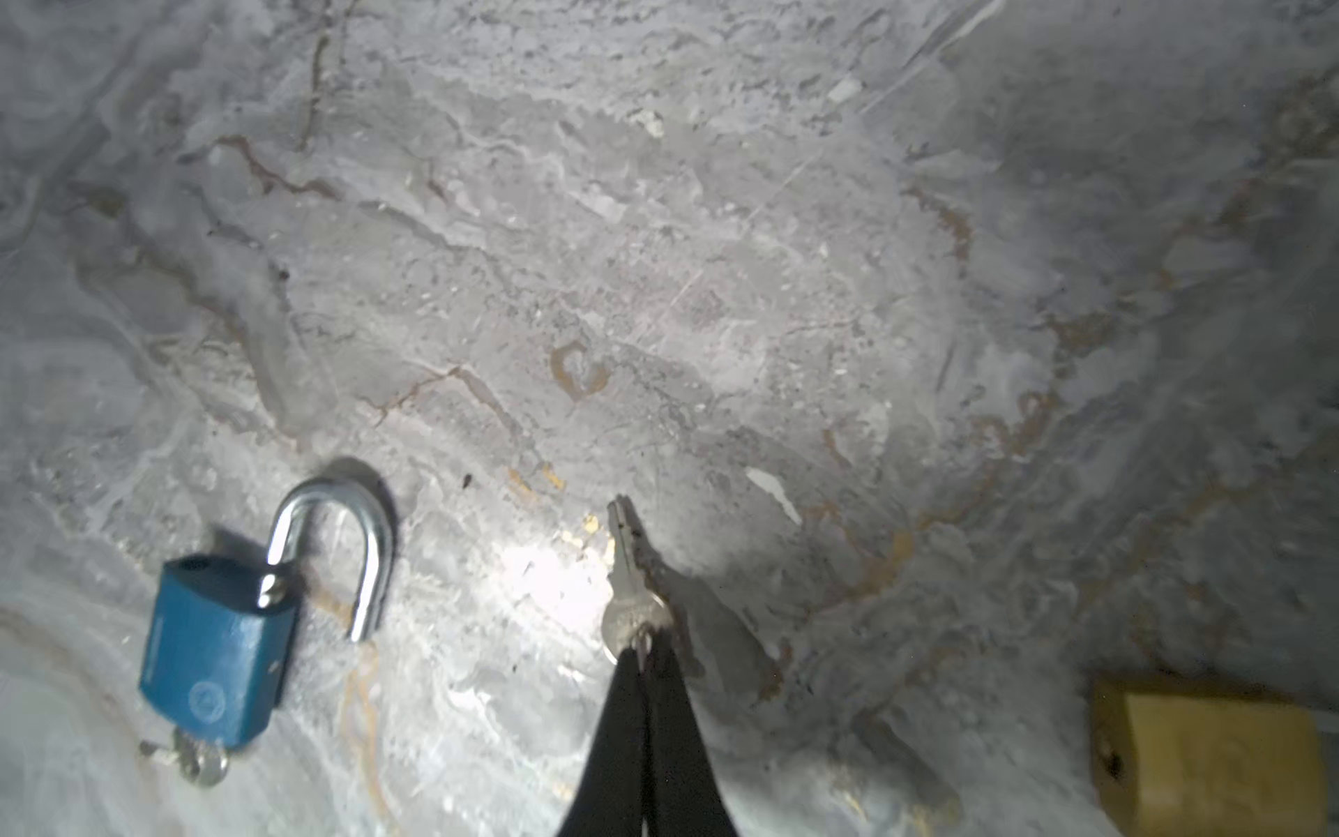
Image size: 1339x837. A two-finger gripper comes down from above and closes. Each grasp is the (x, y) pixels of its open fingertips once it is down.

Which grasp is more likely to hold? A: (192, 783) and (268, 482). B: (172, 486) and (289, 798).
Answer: B

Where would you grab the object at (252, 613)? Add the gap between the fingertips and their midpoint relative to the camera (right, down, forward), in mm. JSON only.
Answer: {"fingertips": [[174, 548], [396, 654]], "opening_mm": 78, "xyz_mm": [-100, 49, 127]}

